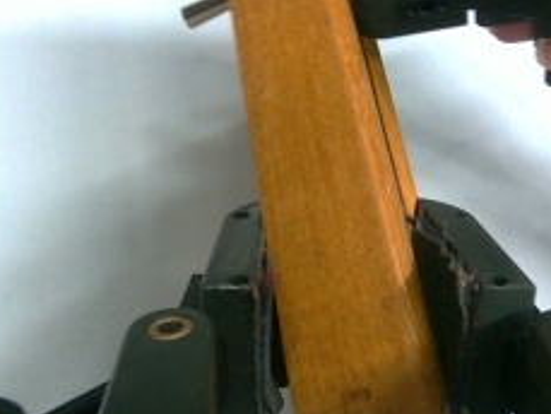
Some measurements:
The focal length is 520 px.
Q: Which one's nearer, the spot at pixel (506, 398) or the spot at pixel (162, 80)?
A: The spot at pixel (506, 398) is nearer.
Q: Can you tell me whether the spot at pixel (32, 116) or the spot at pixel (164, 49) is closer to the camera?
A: I'd say the spot at pixel (32, 116).
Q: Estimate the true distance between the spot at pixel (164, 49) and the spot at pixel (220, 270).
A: Around 6.9 in.
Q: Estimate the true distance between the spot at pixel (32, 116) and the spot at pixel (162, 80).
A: It comes to 2.2 in.
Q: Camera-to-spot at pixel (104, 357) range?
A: 6.0 in from the camera.
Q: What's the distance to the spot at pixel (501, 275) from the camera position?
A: I'd say 3.0 in.
